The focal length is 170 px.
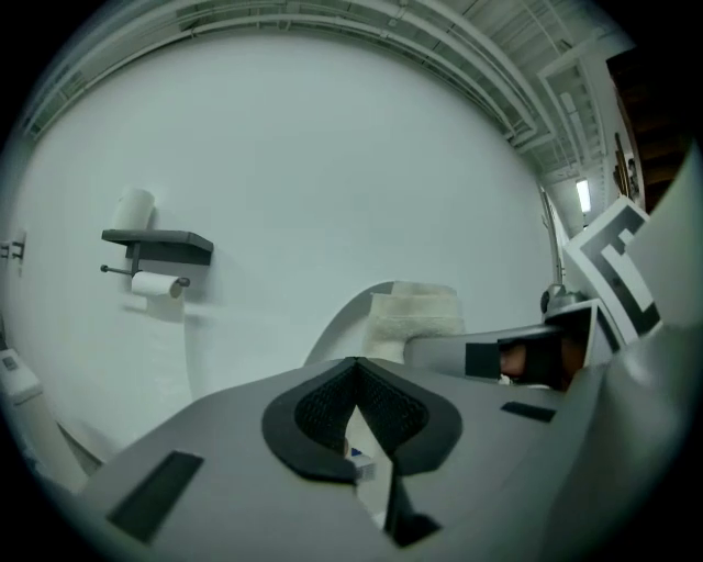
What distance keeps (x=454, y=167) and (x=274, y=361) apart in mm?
915

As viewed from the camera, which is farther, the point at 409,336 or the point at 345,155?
the point at 345,155

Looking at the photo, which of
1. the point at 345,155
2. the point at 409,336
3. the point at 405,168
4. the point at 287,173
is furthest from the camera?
the point at 405,168

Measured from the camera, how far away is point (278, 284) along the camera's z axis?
336mm

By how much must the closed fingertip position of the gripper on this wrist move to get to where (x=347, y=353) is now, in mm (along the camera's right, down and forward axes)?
(-14, 51, 113)

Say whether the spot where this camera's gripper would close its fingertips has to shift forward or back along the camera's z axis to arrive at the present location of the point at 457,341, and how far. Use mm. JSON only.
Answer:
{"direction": "back", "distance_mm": 25}

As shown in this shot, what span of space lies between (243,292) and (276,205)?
20.6 cm

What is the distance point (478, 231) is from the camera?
55.9 centimetres

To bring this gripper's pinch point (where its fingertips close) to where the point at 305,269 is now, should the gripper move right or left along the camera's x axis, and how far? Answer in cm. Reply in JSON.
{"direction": "left", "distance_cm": 10.9}

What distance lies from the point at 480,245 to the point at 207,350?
3.012 feet

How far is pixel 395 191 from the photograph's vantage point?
0.442 metres

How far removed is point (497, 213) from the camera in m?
0.633

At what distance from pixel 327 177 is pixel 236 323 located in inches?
15.95

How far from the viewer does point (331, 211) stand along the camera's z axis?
0.379m

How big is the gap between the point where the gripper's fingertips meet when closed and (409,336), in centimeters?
4.3

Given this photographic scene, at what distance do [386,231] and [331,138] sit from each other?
316 millimetres

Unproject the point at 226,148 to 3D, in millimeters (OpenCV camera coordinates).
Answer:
(-324, -341, 299)

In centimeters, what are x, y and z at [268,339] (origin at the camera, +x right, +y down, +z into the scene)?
(-17.8, 12.7, 32.0)

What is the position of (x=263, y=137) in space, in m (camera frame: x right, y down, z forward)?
(-0.238, -0.381, 0.329)

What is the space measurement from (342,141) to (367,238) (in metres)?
0.310

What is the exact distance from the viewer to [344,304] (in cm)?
19.4

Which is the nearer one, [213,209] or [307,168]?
[213,209]

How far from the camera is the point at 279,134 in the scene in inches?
13.50

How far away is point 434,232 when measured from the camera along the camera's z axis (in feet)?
1.564

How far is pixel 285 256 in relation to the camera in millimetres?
343

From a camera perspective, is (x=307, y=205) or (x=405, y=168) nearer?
(x=307, y=205)

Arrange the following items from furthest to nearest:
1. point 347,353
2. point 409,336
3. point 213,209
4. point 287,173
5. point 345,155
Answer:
point 345,155
point 287,173
point 213,209
point 347,353
point 409,336
